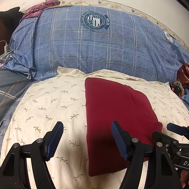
Query: Which has the lower depth value, the point at (12, 110) or the point at (91, 61)?
A: the point at (91, 61)
B: the point at (12, 110)
Result: B
Query: Out of the point at (89, 92) and the point at (92, 59), which one is the farther away?
A: the point at (92, 59)
B: the point at (89, 92)
Result: A
Query: Assess if the point at (143, 83) is at a larger distance from the camera than the point at (50, 165).
A: Yes
B: No
Result: A
Query: camera to the point at (70, 57) distance pls
A: 5.8in
B: 18.5in
C: 10.4in
Result: B
Query: how far the point at (70, 57) from the point at (143, 83)
A: 35.0in
B: 12.4in
C: 24.8in
D: 17.5in
Result: D
